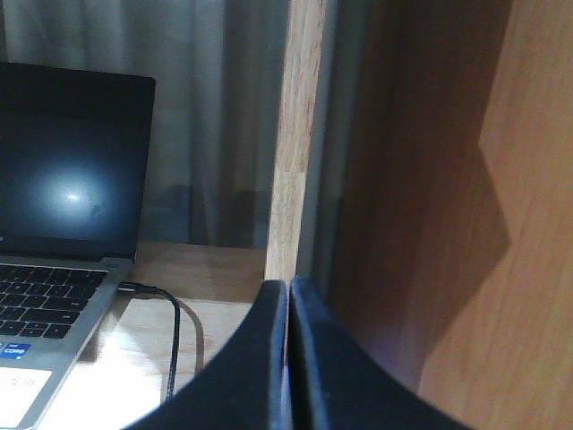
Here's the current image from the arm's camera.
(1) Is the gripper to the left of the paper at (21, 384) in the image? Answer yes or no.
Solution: no
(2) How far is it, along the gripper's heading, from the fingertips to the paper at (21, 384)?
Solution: The paper at (21, 384): 15.0 centimeters.
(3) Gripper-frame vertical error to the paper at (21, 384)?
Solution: Shift 16.5 centimeters down.
